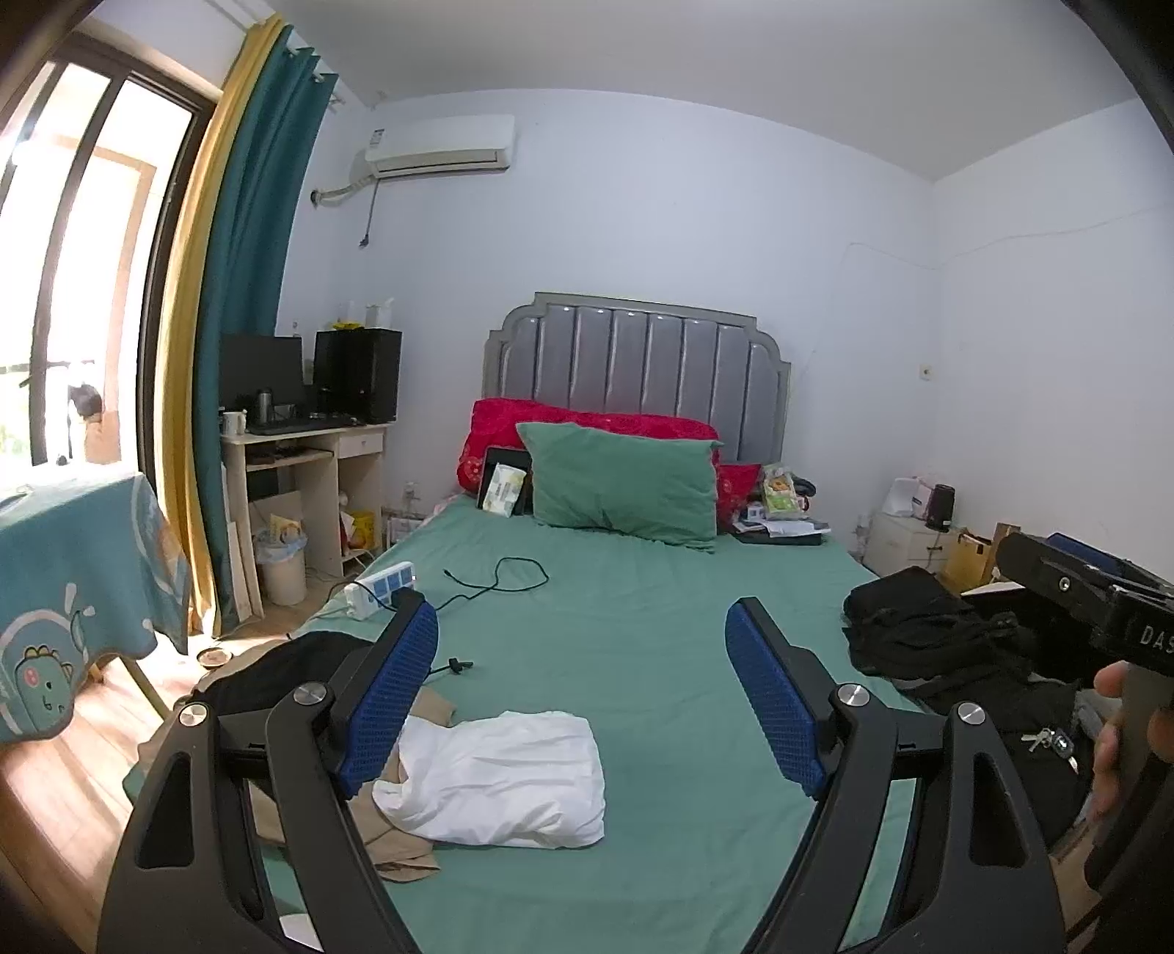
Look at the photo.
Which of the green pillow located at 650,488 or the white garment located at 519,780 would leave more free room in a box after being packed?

the white garment

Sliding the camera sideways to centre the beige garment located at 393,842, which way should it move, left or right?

left

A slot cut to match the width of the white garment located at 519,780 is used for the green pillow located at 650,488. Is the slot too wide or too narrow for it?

too narrow

